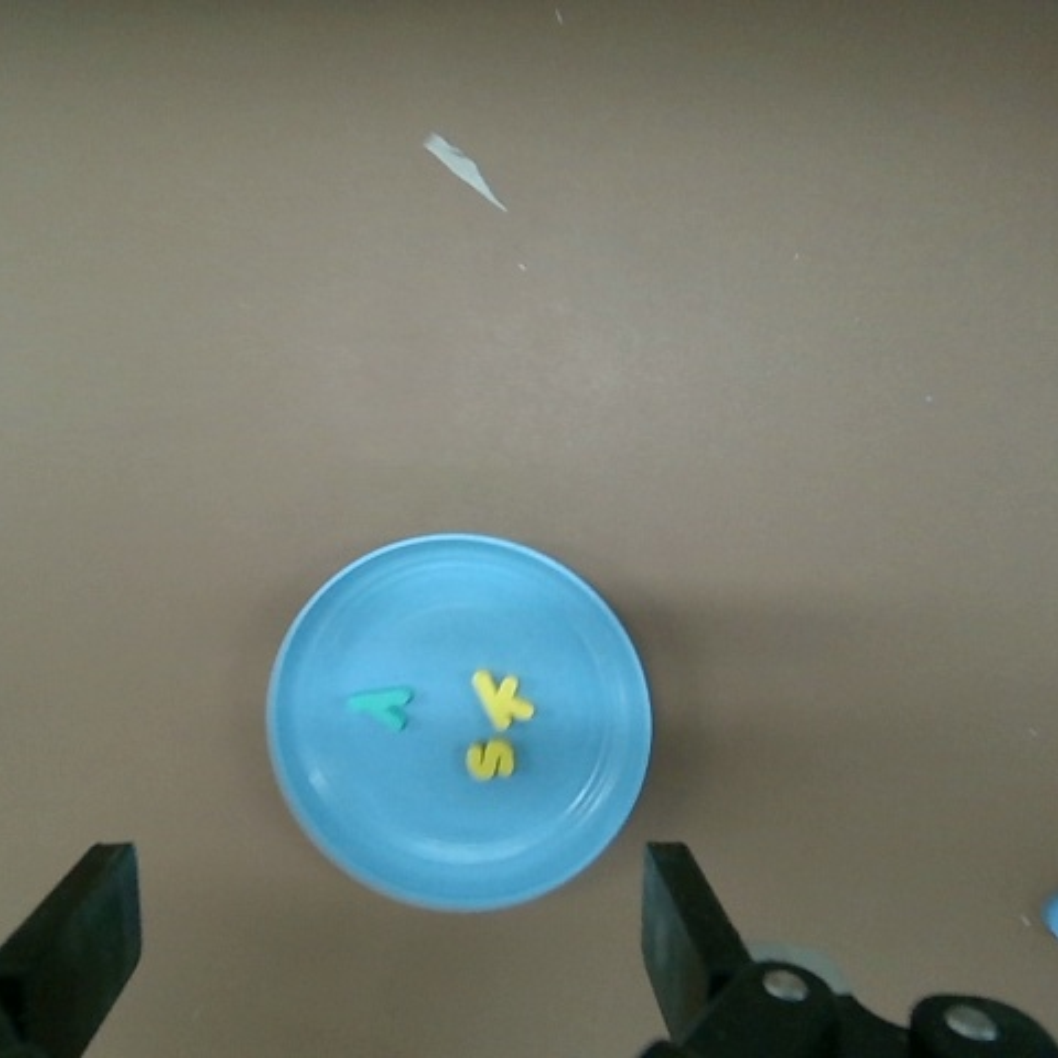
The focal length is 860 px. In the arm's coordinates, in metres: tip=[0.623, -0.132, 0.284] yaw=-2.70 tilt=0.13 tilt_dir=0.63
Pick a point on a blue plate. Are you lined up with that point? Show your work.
Blue plate: at (397, 818)
Going straight down, the gripper lands at: (496, 595)
Offset right in the image ≈ -0.054 m
Offset up in the image ≈ -0.122 m
Image right, in the arm's axes = (cos(yaw), sin(yaw)) = (cos(-2.70), sin(-2.70)) = (-0.904, -0.427)
Image up, in the arm's axes = (-sin(yaw), cos(yaw)) = (0.427, -0.904)
Move = offset right × image right + offset up × image up = -0.054 × (-0.904, -0.427) + (-0.122) × (0.427, -0.904) = (-0.003, 0.133) m
Goal = tip + move = (0.623, -0.132) + (-0.003, 0.133) = (0.620, 0.001) m
Length of the move = √((-0.003)² + 0.133²) = 0.133 m
Lined up (within 0.02 m)? 0.133 ≥ 0.02, so no
